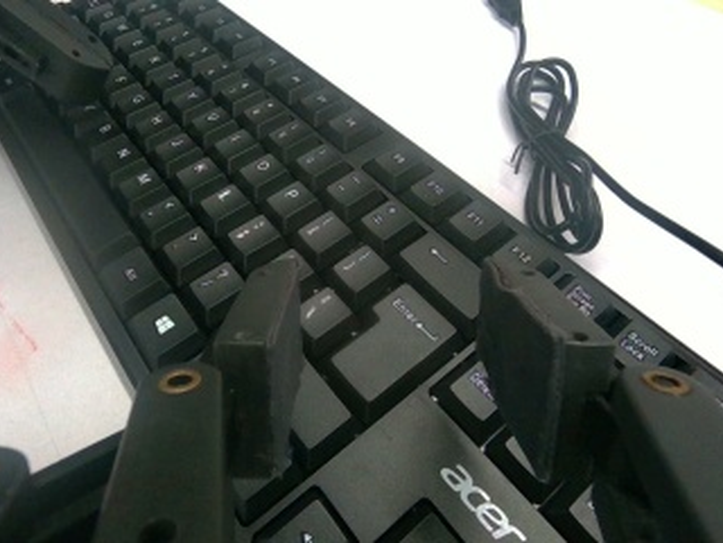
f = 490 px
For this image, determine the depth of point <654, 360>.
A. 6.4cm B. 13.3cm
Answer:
B.
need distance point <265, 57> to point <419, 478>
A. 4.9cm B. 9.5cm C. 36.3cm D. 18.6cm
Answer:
D.
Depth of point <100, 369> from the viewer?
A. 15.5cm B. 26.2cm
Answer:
A.
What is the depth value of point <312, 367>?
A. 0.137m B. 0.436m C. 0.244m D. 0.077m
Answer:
A.
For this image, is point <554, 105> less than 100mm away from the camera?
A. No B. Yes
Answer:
A.
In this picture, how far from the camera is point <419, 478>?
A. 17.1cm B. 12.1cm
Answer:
B.
